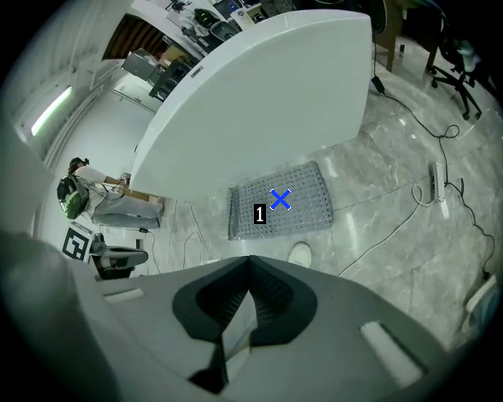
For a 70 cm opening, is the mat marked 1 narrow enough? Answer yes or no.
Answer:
Yes
